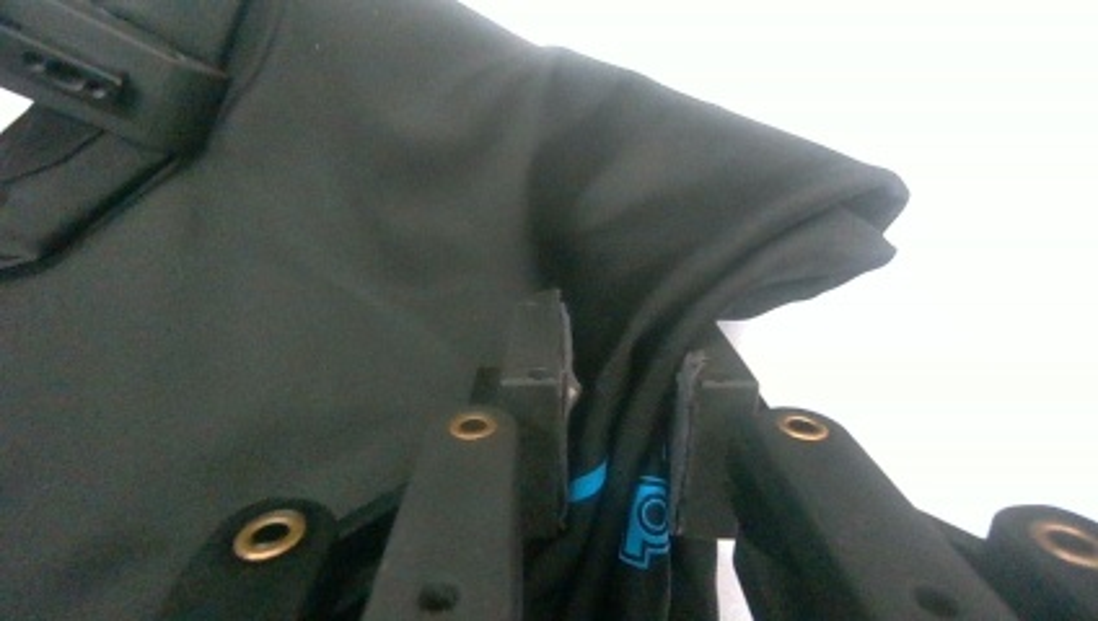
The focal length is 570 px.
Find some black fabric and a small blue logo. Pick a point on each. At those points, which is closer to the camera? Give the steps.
Black fabric: pixel (444, 169), depth ≈ 13.2 cm
Small blue logo: pixel (646, 544), depth ≈ 8.5 cm
Compare the depths: 8.5 < 13.2
Answer: small blue logo
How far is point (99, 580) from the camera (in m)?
0.103
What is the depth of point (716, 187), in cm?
10.2
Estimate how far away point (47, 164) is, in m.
0.151
